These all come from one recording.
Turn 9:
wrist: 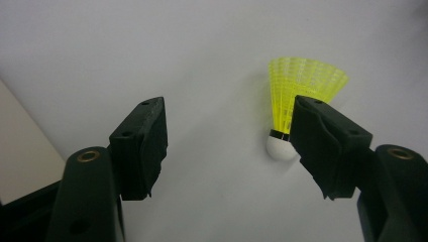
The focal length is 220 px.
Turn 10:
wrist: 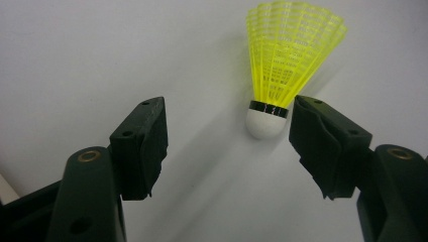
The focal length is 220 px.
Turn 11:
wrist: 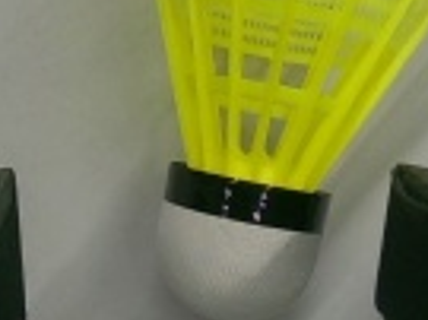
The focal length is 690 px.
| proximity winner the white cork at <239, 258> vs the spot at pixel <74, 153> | white cork at <239, 258> |
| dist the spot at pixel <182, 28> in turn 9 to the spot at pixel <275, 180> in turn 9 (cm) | 18 |
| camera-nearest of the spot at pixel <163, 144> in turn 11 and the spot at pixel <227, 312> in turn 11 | spot at pixel <227, 312> in turn 11 |
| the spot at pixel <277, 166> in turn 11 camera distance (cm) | 10 |
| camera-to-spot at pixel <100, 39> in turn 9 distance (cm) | 22 |
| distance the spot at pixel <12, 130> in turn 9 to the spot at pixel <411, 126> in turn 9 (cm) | 37 |
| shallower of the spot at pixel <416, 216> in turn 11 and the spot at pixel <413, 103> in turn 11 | spot at pixel <416, 216> in turn 11 |
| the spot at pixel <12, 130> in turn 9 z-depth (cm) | 18 |
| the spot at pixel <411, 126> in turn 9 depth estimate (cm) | 22 |
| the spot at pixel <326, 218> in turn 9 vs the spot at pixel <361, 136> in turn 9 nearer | spot at pixel <361, 136> in turn 9 |
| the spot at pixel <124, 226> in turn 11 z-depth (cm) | 13 |
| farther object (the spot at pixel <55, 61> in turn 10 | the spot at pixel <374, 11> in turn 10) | spot at pixel <374, 11> in turn 10 |
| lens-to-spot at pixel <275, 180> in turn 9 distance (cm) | 20 |
